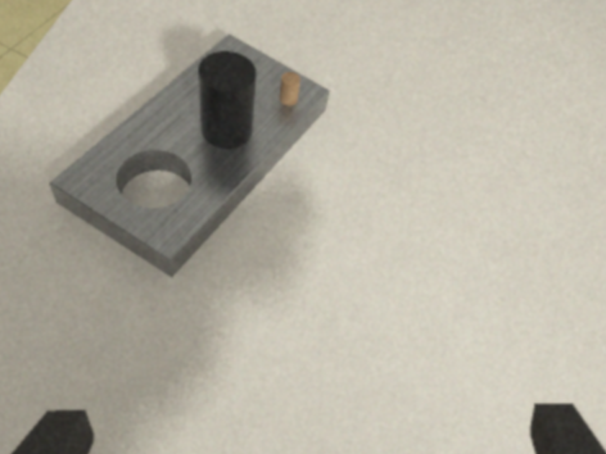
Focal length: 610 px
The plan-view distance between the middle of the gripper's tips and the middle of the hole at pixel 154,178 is 11.7 cm.
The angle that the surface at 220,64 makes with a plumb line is 90 degrees.
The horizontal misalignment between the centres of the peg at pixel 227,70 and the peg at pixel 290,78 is 3.1 cm.
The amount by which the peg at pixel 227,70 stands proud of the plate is 3.1 cm.
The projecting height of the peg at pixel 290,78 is 1.1 cm.
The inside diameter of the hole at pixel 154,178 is 2.7 cm.
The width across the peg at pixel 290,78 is 0.8 cm.
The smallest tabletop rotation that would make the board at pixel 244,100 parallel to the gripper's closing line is 59 degrees.
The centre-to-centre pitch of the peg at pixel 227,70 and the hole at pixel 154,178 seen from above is 3.6 cm.
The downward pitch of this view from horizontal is 56 degrees.
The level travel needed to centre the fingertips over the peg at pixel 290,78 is 15.3 cm.
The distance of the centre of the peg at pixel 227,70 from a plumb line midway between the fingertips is 13.5 cm.
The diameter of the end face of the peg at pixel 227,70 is 2.0 cm.
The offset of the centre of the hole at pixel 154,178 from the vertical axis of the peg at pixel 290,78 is 6.7 cm.
